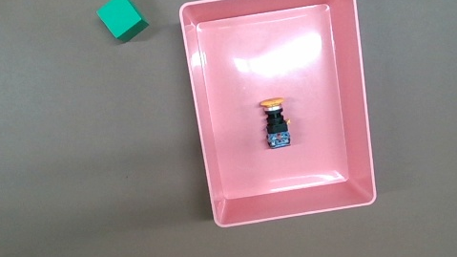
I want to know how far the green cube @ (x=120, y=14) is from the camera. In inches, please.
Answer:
I'd estimate 21.5 in.
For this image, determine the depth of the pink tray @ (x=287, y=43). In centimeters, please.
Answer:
I'd say 60.0 cm.
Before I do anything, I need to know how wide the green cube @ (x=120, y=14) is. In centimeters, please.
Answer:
I'd say 5.3 cm.
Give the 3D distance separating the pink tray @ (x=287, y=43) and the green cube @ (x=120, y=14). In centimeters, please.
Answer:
Roughly 26.1 cm in a straight line.
